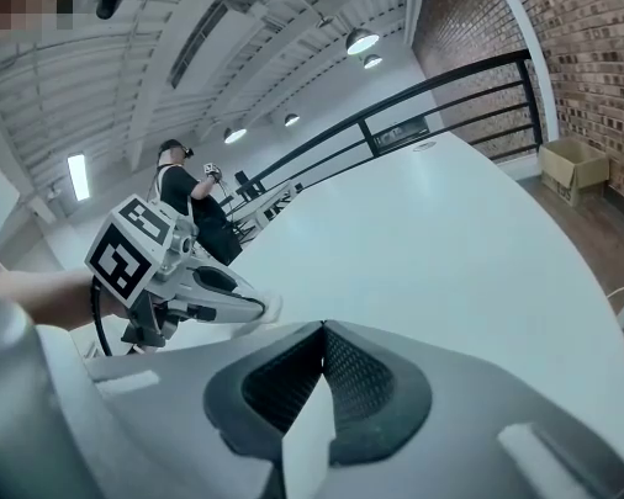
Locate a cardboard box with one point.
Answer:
(576,168)

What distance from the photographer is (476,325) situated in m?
0.090

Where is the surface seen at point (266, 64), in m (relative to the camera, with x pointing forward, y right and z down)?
(2.237, -0.841, -3.083)

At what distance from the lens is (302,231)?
1.324ft

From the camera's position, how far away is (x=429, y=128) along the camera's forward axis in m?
4.233

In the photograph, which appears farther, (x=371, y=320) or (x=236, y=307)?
(x=236, y=307)

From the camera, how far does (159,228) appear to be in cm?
16.6

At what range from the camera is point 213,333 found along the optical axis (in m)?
0.272

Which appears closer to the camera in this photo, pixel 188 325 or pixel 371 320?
pixel 371 320

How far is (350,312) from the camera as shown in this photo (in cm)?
16.9

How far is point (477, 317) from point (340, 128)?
1.629 metres

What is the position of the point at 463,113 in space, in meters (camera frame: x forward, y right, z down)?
(2.245, 2.774, -2.465)

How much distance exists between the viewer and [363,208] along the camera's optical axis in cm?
32.5

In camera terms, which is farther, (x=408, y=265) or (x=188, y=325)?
(x=188, y=325)

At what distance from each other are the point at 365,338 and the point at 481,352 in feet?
0.239

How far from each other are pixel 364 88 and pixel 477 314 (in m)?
6.187

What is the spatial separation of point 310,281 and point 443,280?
6.29 inches

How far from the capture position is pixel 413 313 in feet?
0.420
